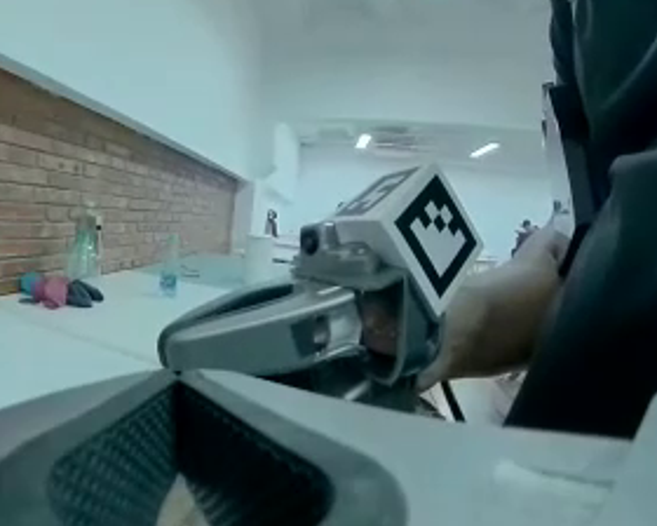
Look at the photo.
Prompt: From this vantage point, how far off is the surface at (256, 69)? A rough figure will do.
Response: 324 cm

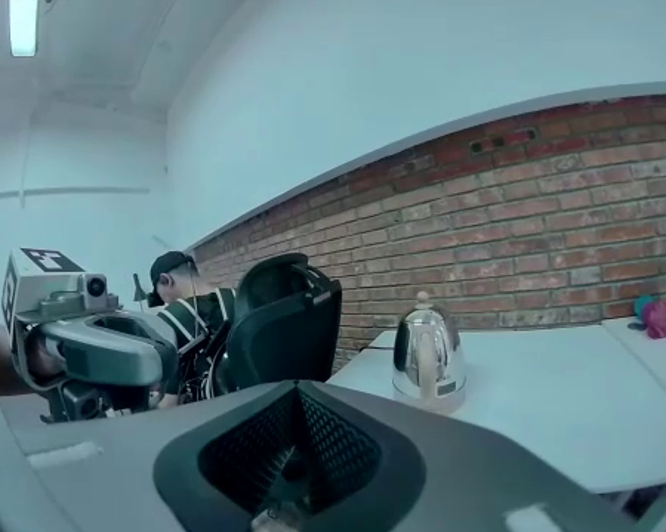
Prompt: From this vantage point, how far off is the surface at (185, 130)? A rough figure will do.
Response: 166 cm

